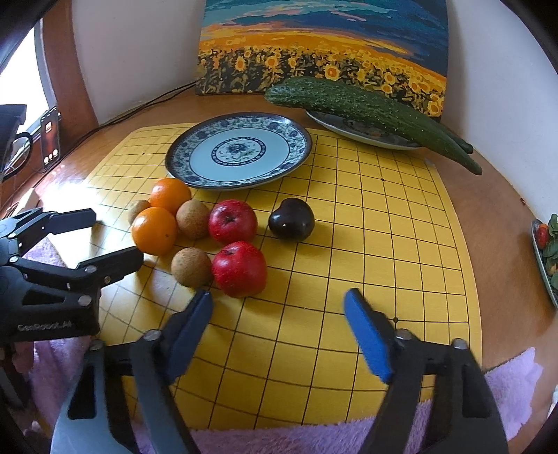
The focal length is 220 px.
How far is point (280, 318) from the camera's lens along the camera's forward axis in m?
0.115

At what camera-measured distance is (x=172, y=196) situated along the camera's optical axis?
0.138 m

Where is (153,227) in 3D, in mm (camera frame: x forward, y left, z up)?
(118, 79, 4)

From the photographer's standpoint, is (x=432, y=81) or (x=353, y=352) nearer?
(x=353, y=352)

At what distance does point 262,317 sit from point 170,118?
355mm

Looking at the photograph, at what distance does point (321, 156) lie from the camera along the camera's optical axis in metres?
0.205

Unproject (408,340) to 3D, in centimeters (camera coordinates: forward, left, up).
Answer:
(6.2, -4.8, -3.9)

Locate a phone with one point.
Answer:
(51,140)

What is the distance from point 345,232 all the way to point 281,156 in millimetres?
99

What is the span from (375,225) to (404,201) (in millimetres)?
49

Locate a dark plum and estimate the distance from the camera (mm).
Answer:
(291, 219), 129 mm

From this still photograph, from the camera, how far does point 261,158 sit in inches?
7.68

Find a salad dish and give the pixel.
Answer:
(548, 255)

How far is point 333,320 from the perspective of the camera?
11.4 cm

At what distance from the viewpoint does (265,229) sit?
15.1 centimetres

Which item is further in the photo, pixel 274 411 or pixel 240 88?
pixel 240 88

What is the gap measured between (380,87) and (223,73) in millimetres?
295

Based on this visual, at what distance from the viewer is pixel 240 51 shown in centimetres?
29.2

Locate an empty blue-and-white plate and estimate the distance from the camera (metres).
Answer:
(239, 152), 0.203 metres

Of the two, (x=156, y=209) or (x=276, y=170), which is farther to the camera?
(x=276, y=170)

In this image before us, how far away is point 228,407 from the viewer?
84 mm
